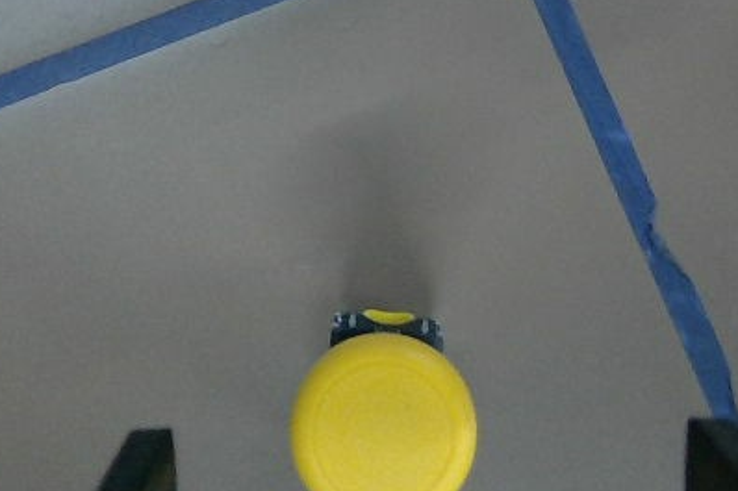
[request] Could you estimate how far the yellow cap at <384, 423> is from the camera?
[1] 9cm
[2] 18cm
[reply] [2]
